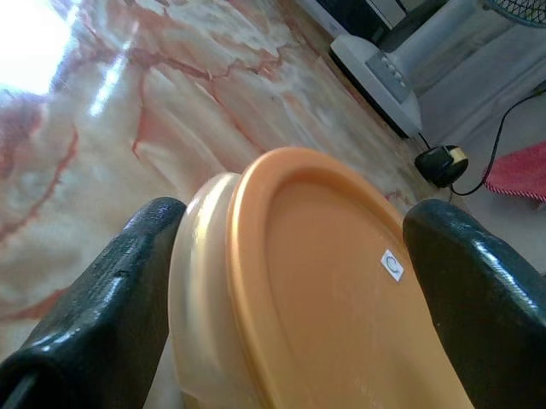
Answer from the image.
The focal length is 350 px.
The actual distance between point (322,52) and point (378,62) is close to 12 centimeters.
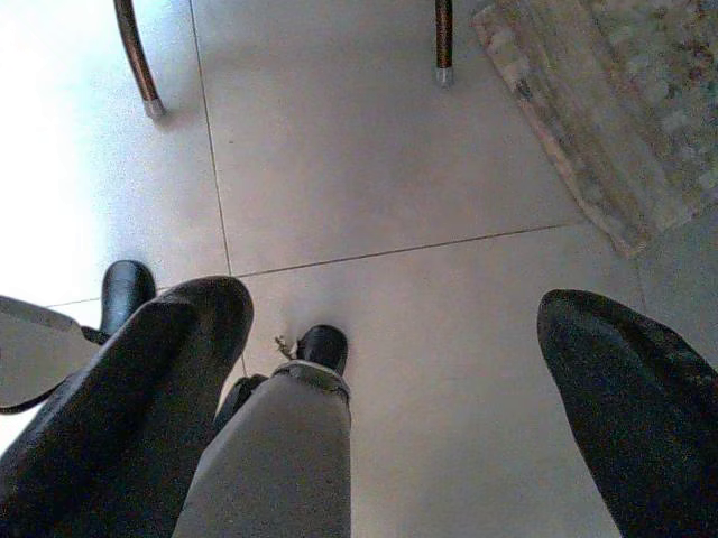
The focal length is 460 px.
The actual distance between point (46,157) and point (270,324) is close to 37 centimeters.
